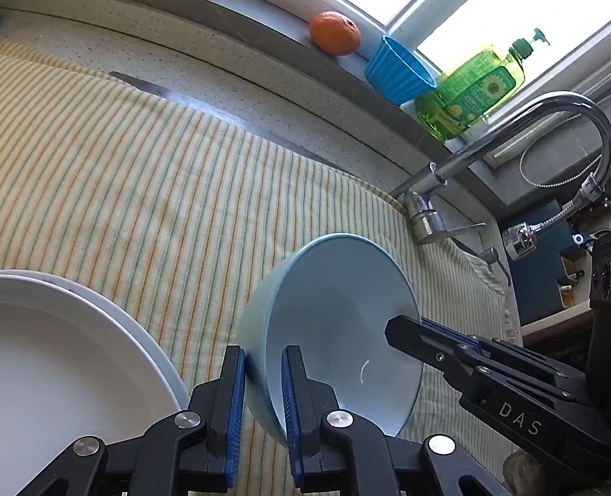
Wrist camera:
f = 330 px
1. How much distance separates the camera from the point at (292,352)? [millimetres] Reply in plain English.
Roughly 114 millimeters from the viewpoint.
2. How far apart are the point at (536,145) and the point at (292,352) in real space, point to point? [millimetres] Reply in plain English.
Looks like 783 millimeters.
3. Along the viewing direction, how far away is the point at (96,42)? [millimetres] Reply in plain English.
The depth is 304 millimeters.
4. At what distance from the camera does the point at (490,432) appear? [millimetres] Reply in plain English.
Roughly 386 millimeters from the viewpoint.
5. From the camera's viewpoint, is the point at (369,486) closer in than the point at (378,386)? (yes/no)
Yes.
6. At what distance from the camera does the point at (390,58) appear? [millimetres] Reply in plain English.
It's about 409 millimeters away.
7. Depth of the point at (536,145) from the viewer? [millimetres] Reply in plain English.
Estimated at 604 millimeters.
